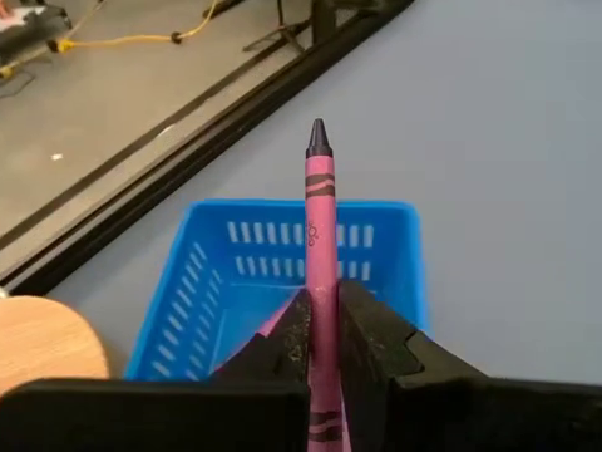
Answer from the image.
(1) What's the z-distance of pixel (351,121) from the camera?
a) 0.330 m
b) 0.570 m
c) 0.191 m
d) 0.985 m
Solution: a) 0.330 m
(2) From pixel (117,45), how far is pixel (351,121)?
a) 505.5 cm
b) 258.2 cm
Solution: b) 258.2 cm
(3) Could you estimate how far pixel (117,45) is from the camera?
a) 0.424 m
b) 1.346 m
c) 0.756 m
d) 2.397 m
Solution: d) 2.397 m
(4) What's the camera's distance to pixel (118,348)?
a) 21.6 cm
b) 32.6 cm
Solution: a) 21.6 cm
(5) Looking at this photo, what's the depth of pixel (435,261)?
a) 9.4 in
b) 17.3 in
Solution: a) 9.4 in
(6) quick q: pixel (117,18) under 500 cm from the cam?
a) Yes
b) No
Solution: a) Yes
